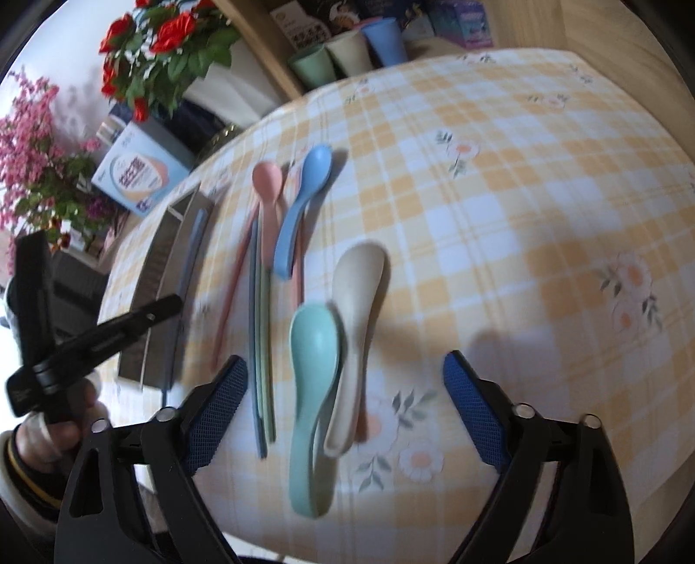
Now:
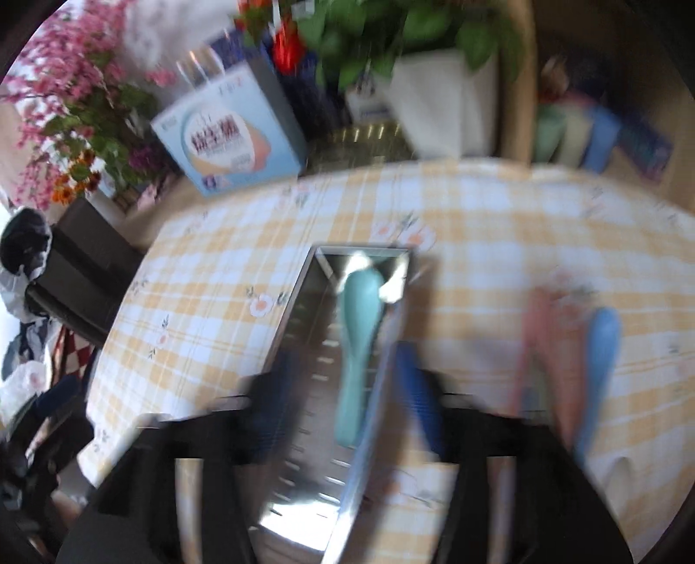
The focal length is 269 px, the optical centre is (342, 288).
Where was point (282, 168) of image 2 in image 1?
[179, 176]
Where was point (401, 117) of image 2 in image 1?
[219, 114]
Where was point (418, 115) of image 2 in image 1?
[220, 107]
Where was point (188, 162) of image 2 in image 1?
[123, 197]
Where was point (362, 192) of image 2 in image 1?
[208, 169]
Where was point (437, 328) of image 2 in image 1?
[220, 217]
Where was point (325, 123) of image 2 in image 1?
[203, 134]
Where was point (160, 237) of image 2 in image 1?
[117, 257]
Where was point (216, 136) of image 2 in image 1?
[134, 173]
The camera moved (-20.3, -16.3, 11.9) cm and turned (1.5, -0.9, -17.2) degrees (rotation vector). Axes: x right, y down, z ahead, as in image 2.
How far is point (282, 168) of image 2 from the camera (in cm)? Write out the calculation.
Match in image 1: (179, 176)
Lens distortion: too large to triangulate
Depth ~ 46.0 cm
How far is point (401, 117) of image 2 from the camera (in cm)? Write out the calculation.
Match in image 1: (219, 114)
Lens distortion: too large to triangulate
Depth ~ 29.6 cm
